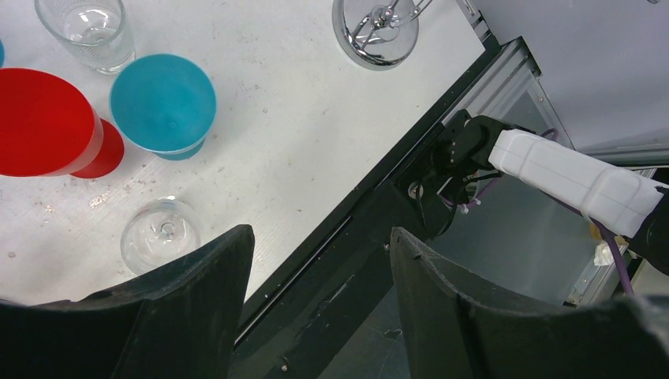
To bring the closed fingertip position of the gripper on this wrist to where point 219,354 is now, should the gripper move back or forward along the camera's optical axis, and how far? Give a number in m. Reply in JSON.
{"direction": "back", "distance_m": 0.043}

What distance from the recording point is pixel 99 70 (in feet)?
1.307

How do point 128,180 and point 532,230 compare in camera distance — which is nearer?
point 128,180

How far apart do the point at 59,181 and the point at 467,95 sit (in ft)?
2.075

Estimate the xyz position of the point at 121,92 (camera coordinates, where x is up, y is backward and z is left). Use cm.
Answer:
(8.2, -27.6, 17.2)

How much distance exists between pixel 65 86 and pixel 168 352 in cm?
27.5

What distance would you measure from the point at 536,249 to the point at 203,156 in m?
0.670

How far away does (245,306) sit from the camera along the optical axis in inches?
18.97

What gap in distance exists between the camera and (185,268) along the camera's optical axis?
9.3 centimetres

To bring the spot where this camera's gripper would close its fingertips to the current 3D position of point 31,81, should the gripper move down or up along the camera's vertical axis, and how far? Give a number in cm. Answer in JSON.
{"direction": "up", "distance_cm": 10.0}

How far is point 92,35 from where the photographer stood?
0.387m

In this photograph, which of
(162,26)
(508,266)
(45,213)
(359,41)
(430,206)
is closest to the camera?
(45,213)

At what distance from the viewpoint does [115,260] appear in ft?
1.364

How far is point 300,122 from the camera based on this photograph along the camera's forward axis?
50.2 centimetres

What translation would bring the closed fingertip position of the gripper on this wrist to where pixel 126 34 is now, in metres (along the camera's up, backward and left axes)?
(0.175, -0.185, 0.199)

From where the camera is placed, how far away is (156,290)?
77 millimetres

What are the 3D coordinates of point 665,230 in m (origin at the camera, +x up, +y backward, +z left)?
(-0.030, -0.279, -0.275)

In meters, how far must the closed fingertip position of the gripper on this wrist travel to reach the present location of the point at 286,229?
0.357

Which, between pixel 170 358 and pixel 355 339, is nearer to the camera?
pixel 170 358

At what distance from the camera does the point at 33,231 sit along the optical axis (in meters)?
0.383

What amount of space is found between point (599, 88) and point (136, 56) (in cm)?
76.9

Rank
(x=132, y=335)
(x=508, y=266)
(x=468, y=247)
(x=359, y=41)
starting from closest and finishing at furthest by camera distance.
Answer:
(x=132, y=335) < (x=359, y=41) < (x=468, y=247) < (x=508, y=266)

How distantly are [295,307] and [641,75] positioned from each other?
0.687 meters

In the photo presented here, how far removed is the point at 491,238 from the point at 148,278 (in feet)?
2.207

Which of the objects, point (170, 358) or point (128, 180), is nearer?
point (170, 358)

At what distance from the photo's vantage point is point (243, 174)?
47.2cm

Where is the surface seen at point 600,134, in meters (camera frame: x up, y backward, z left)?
(0.121, -0.688, -0.547)
